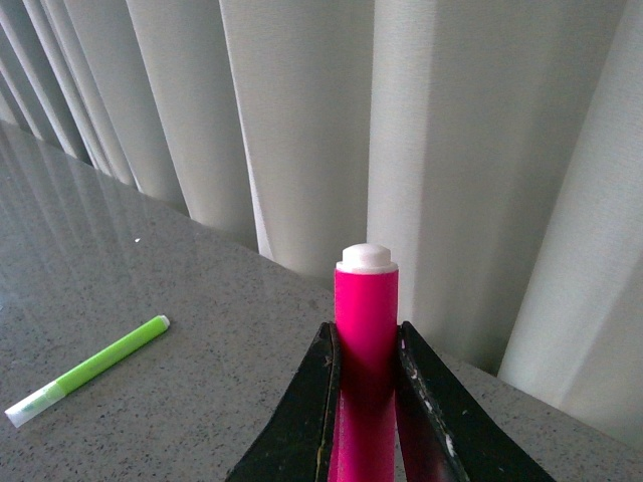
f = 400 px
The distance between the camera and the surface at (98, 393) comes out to 32.5 cm.
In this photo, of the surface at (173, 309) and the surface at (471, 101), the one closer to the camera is the surface at (471, 101).
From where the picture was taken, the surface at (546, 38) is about 23.2 cm away.
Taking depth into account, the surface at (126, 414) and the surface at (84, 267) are 23.8 cm apart.
